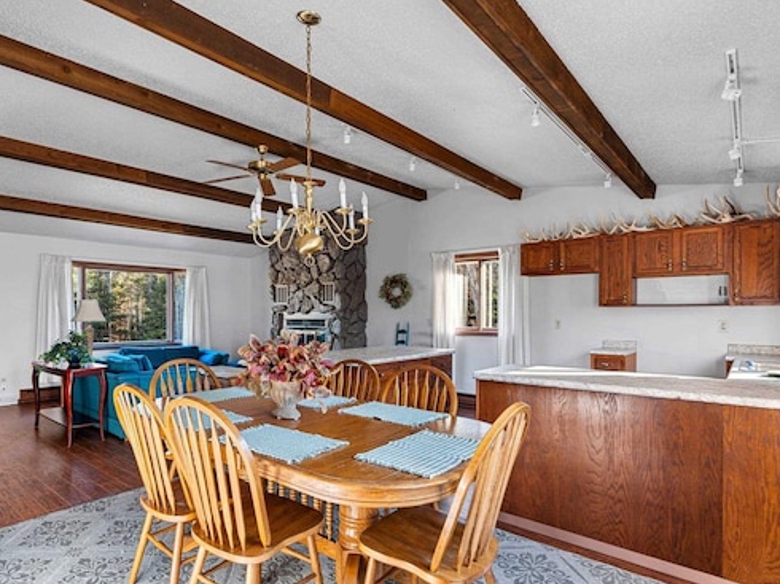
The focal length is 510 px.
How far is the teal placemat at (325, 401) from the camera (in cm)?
273.4
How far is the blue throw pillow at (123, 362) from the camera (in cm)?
503.9
